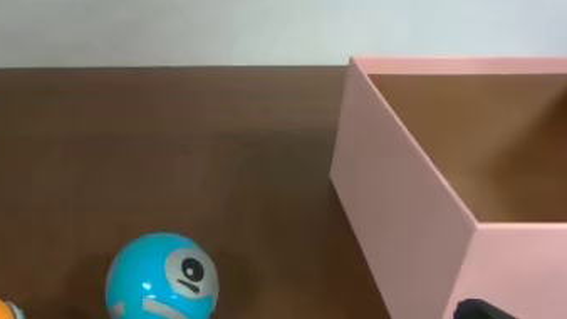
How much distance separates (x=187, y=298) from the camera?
26.0 cm

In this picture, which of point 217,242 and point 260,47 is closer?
point 217,242

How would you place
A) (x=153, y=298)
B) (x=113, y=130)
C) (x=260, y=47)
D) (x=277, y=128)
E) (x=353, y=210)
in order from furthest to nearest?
1. (x=260, y=47)
2. (x=277, y=128)
3. (x=113, y=130)
4. (x=353, y=210)
5. (x=153, y=298)

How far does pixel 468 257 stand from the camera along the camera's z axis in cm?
24.7

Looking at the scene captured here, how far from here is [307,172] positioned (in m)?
0.45

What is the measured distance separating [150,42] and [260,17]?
0.12 meters

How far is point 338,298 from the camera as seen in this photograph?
0.34 meters

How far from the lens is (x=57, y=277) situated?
319 millimetres

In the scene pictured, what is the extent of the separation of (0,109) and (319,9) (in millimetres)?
351

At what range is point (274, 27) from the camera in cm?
60.6

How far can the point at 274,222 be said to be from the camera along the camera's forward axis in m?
0.39

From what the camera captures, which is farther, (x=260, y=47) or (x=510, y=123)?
(x=260, y=47)

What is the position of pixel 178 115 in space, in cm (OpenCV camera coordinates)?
(-10.1, -4.2, 51.2)

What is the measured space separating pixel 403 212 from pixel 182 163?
0.20 meters

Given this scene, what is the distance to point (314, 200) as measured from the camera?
41.8 centimetres

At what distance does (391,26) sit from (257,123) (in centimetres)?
22.3

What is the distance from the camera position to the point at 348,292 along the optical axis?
341 millimetres

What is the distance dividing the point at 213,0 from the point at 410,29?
0.742ft

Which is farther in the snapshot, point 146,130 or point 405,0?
point 405,0

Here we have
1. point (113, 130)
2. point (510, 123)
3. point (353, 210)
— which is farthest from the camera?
point (113, 130)

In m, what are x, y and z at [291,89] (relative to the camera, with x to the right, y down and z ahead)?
(0.006, -0.074, 0.582)

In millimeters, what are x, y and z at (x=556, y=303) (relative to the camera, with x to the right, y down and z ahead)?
(125, 66, 278)

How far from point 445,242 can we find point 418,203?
3.0 cm
